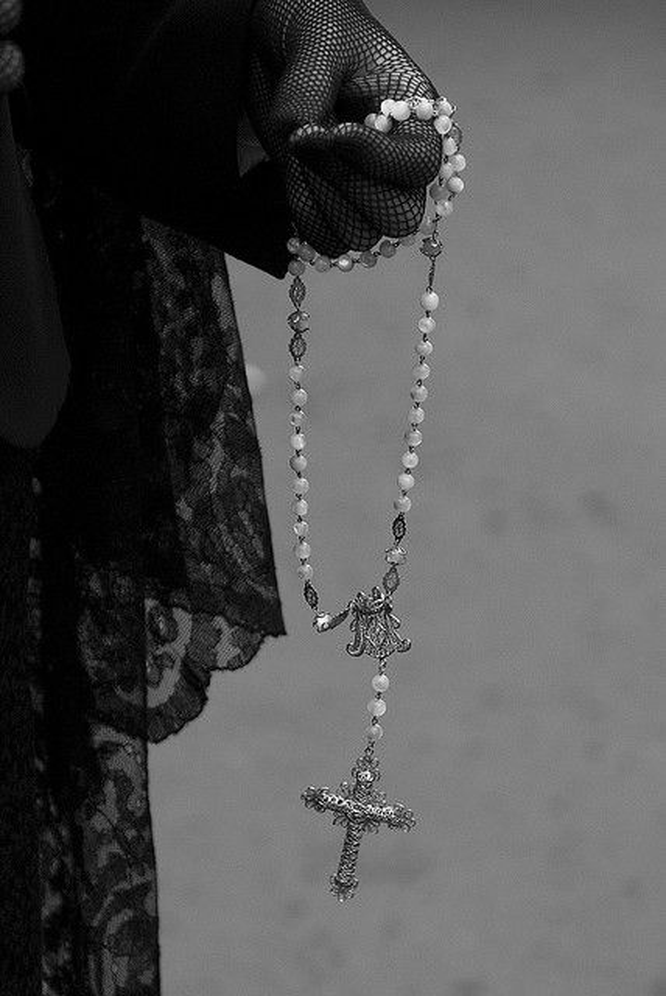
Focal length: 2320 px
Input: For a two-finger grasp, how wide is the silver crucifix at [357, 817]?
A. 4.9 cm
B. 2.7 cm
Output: A. 4.9 cm
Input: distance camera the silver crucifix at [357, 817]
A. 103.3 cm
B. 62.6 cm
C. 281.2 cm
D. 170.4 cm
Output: A. 103.3 cm
